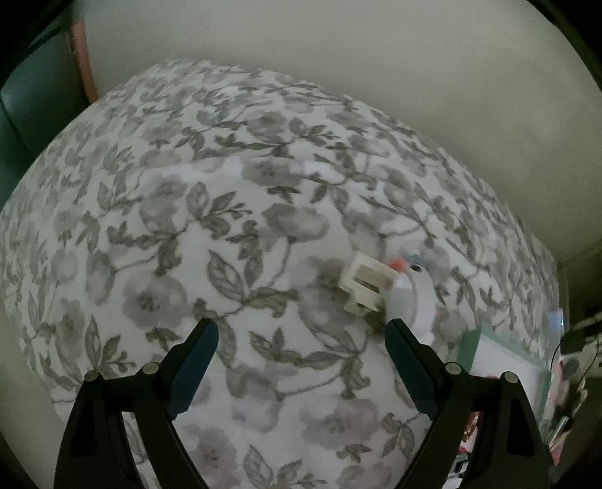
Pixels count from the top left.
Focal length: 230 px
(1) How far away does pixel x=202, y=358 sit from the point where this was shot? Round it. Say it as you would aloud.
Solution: nine centimetres
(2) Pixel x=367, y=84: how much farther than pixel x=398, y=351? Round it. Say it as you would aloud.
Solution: twenty-seven centimetres
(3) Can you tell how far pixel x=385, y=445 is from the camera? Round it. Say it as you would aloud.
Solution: sixteen centimetres
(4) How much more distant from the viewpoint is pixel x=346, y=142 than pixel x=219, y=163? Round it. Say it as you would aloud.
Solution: six centimetres
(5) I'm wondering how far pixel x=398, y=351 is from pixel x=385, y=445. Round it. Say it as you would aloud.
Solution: seventeen centimetres
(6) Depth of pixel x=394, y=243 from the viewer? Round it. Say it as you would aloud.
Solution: twenty-five centimetres
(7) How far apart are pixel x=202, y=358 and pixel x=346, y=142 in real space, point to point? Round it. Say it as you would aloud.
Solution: thirty-three centimetres
